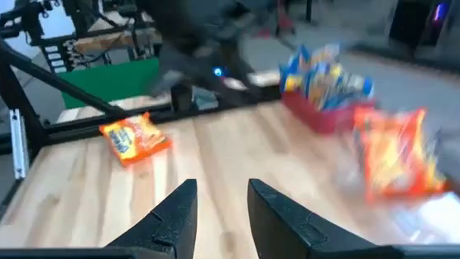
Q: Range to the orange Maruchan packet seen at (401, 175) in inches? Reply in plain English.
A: 15.1 in, roughly.
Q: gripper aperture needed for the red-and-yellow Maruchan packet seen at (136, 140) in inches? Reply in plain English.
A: I'd estimate 4.1 in.
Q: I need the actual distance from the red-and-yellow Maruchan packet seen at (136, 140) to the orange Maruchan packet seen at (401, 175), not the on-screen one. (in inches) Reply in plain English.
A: That's roughly 18.4 in.
